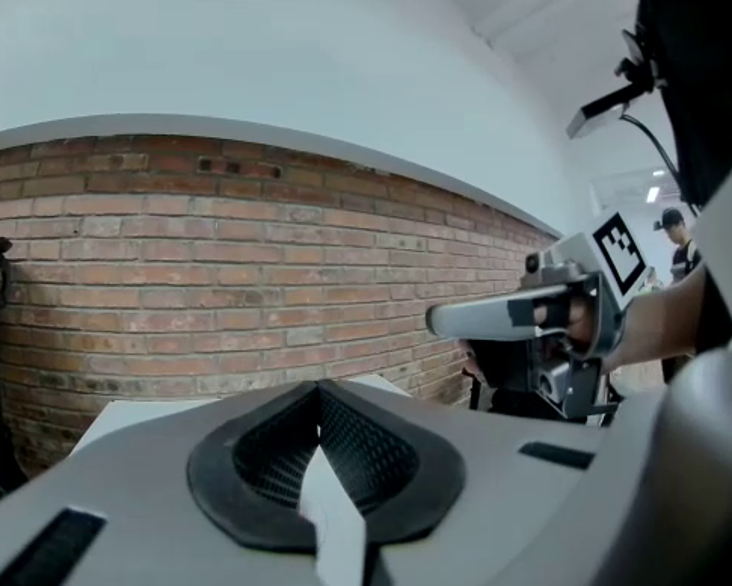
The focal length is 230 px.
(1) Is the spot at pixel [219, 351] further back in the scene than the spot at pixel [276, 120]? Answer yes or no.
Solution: yes
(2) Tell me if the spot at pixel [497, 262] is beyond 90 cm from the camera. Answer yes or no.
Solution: yes
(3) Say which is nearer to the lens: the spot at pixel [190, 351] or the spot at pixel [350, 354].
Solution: Going with the spot at pixel [190, 351].
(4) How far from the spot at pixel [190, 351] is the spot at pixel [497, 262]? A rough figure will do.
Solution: About 141 cm apart.
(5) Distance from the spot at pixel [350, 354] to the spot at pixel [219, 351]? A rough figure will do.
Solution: Looks like 38 cm.
